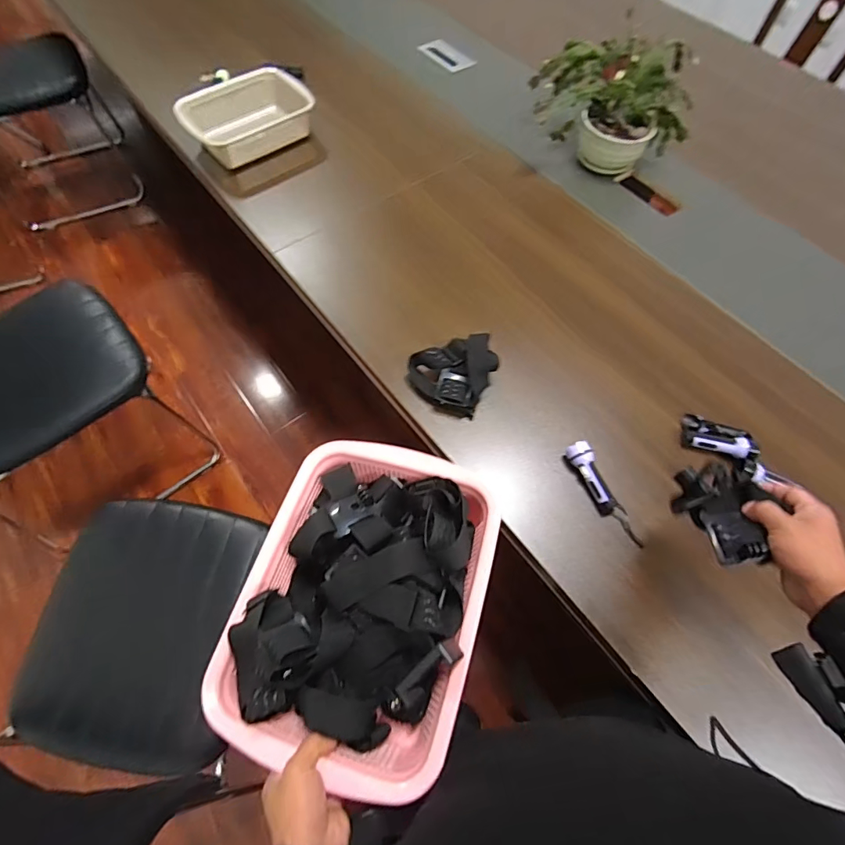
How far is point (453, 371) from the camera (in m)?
0.713
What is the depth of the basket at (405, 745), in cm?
53.1
